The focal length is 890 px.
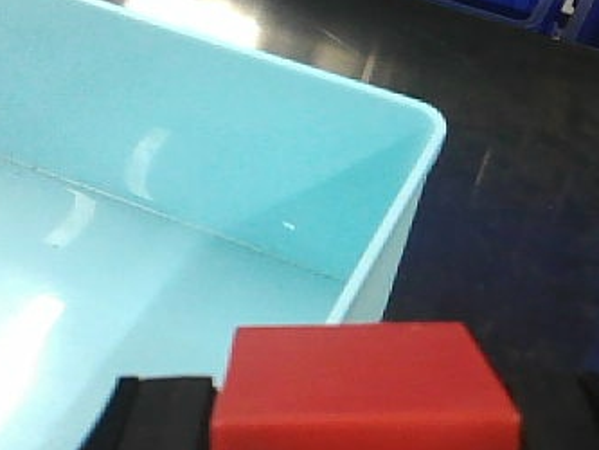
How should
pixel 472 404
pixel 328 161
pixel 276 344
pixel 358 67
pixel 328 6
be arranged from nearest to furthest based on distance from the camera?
pixel 472 404, pixel 276 344, pixel 328 161, pixel 358 67, pixel 328 6

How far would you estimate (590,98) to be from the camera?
20.08 inches

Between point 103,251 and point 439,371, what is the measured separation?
1.002 ft

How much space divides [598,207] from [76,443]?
0.27m

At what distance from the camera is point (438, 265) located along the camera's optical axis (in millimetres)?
410

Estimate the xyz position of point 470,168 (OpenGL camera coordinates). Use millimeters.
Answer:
(90, 30, -461)

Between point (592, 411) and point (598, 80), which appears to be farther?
point (598, 80)

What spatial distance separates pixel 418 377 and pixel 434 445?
0.01 metres

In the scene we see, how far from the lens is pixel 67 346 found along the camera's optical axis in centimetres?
36.3

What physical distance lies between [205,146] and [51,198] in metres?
0.09

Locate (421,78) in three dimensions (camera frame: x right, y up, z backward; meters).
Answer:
(0.072, 0.086, -0.515)

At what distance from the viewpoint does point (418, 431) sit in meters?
0.10

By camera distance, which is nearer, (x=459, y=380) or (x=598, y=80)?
(x=459, y=380)

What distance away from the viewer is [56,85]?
1.293 feet

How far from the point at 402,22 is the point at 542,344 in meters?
0.26

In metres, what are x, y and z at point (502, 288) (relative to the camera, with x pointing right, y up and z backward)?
(0.093, -0.029, -0.402)

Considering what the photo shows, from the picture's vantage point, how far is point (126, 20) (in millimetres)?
356

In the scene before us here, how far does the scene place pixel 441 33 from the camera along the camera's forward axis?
55.1cm

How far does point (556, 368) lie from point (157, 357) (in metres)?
0.17

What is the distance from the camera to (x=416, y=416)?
98mm

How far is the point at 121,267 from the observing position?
39.3 cm

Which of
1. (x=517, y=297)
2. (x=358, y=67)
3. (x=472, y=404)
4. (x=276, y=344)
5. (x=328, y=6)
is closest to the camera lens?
(x=472, y=404)

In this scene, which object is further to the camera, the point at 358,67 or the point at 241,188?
the point at 358,67
